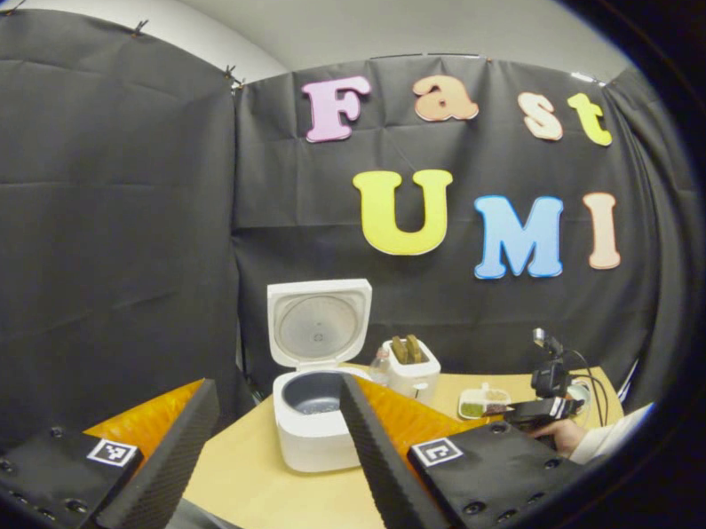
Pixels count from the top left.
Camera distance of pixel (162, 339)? 74.8 centimeters.
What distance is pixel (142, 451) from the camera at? 5.7 centimeters.
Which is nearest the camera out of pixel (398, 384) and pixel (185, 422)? Pixel (185, 422).
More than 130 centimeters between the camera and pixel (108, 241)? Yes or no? No.
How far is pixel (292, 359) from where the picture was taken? 68.7 centimeters.
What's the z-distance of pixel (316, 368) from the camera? 71.0 centimeters.
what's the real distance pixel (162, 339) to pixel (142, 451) 90.4 centimeters.
